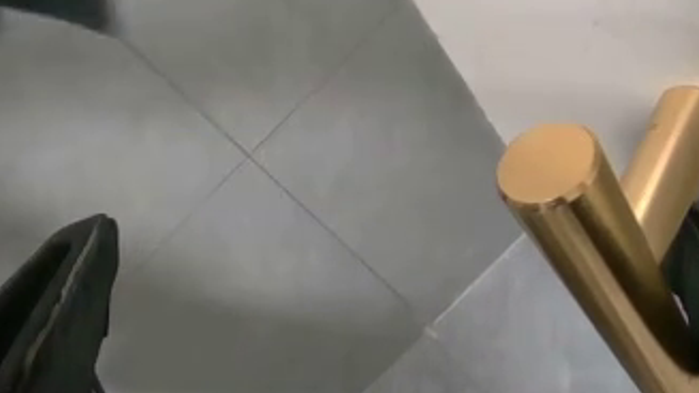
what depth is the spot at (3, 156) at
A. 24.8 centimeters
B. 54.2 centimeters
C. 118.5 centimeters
B
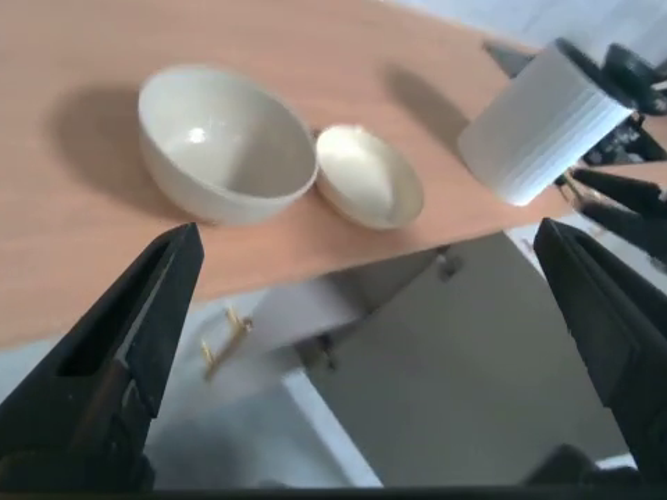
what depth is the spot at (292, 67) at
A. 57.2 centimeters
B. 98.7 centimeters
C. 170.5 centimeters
A
